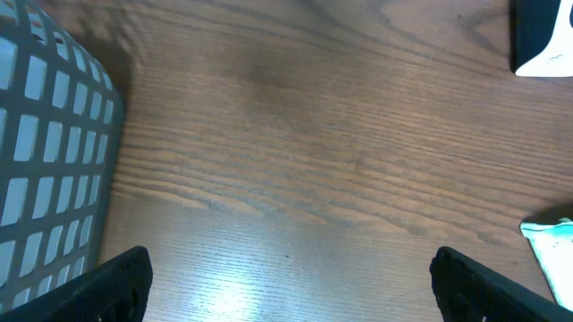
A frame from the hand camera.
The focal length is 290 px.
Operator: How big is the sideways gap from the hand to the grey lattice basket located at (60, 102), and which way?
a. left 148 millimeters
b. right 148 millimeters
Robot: a. left 148 millimeters
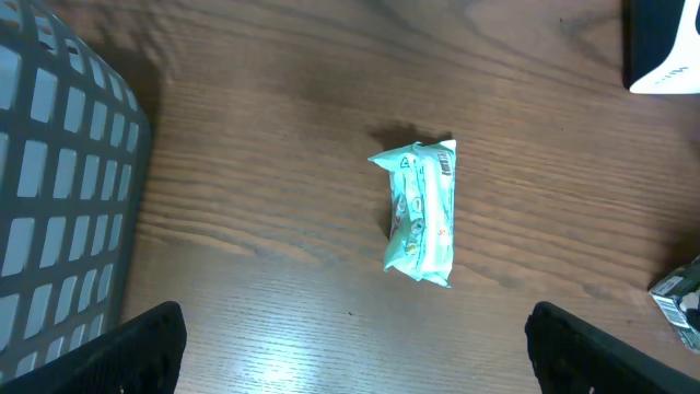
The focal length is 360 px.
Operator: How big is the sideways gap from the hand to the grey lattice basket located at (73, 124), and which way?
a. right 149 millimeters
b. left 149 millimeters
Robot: b. left 149 millimeters
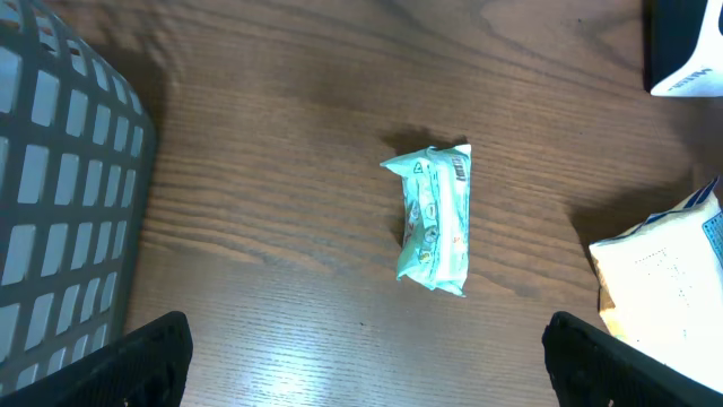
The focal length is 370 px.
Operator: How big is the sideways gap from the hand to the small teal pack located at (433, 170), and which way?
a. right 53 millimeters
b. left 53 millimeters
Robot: a. right 53 millimeters
